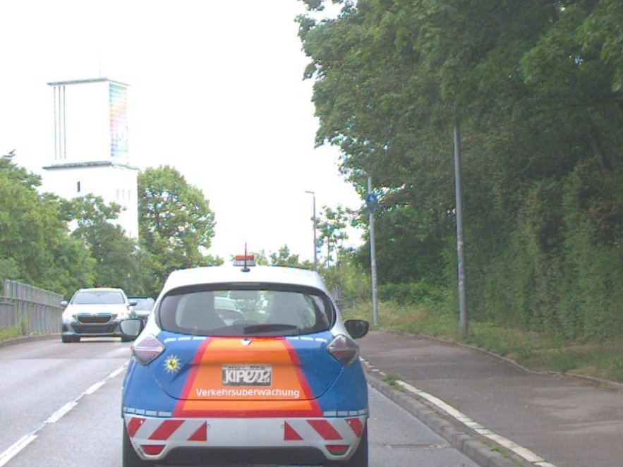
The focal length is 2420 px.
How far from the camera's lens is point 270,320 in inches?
616

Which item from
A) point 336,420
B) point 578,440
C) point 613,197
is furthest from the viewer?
point 613,197

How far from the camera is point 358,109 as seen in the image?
6095 centimetres

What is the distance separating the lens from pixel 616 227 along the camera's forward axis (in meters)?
40.1

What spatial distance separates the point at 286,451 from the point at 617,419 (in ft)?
24.5

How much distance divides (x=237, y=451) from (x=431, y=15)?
18.9 metres

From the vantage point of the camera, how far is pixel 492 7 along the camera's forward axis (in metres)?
34.5

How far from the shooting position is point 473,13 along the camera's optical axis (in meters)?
34.5

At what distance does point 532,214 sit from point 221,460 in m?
34.0

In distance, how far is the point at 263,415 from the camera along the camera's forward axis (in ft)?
51.2

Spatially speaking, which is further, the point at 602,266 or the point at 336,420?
the point at 602,266

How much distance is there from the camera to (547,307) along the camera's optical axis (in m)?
50.9

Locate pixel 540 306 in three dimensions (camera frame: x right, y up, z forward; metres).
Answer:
(4.83, -1.53, 51.26)

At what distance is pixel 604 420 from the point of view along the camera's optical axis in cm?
2253

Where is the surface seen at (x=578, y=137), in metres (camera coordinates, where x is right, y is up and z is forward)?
(5.32, 1.91, 48.43)

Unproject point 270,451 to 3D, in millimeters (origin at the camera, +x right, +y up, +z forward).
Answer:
(-266, -1403, 15627)

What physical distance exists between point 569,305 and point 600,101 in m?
8.37

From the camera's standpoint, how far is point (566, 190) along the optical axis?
4423 centimetres

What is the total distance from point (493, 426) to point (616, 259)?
19.2 metres

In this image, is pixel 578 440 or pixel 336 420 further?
pixel 578 440

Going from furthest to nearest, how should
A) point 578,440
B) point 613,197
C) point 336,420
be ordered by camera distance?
point 613,197 → point 578,440 → point 336,420

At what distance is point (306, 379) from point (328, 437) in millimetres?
410
